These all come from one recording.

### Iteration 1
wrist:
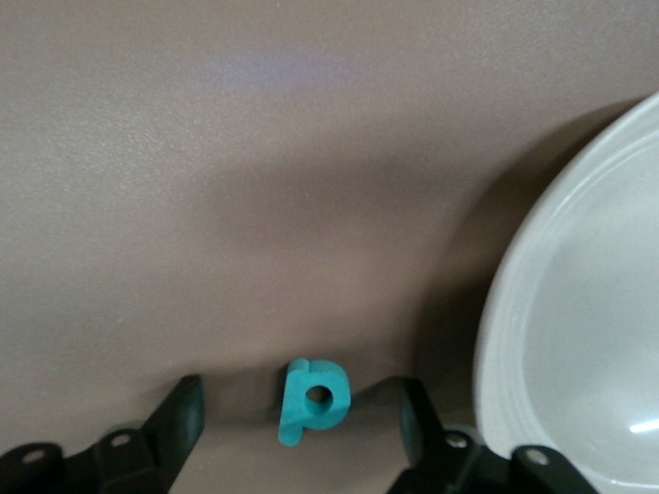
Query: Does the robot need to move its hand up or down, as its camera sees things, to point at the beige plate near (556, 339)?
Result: Should be up.
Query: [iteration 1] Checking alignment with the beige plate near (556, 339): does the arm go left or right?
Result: For the beige plate near (556, 339), it's right.

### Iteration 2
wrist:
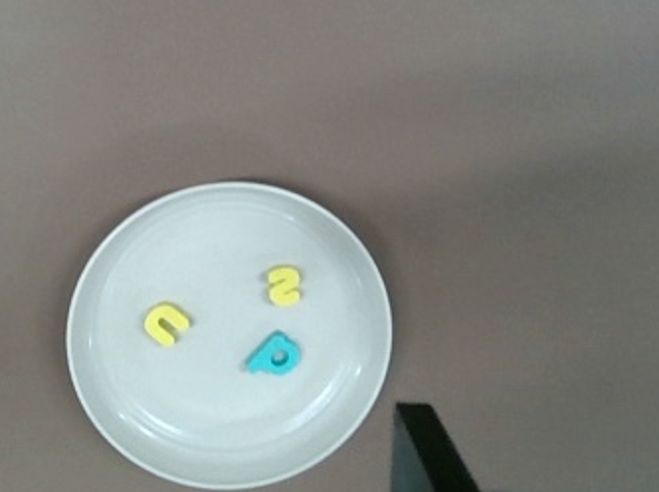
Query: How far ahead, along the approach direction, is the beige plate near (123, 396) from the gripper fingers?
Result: The beige plate near (123, 396) is 307 millimetres ahead.

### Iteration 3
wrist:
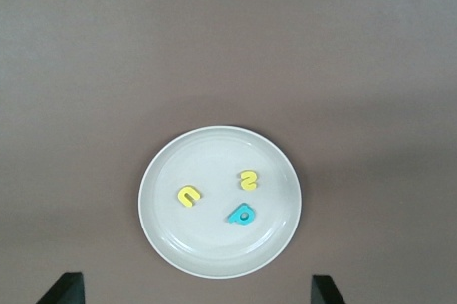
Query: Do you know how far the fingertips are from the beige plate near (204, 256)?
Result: Roughly 348 millimetres.
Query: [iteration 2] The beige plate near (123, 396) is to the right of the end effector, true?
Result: No.
